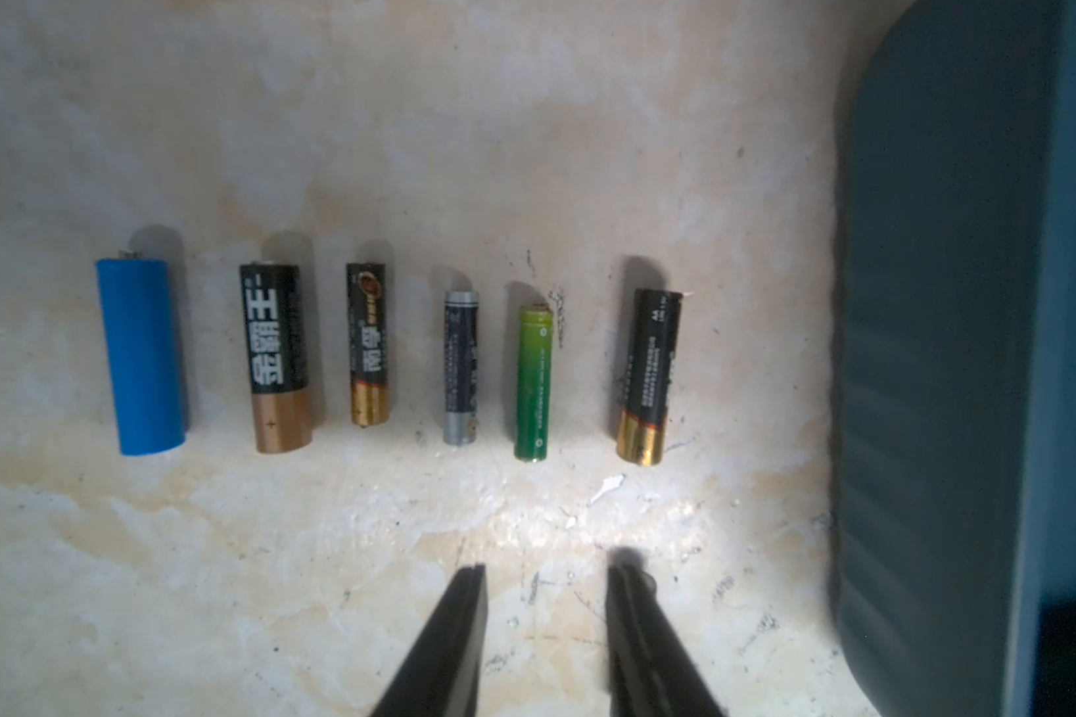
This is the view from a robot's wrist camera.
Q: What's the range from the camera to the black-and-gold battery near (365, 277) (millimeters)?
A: Roughly 119 millimeters.
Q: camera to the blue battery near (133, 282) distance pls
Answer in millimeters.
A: 112 millimeters.
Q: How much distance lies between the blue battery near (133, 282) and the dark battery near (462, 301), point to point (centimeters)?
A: It comes to 8.2 centimeters.
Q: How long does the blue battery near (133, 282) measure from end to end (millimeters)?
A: Roughly 48 millimeters.
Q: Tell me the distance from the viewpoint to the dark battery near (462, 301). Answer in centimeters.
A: About 12.3 centimeters from the camera.
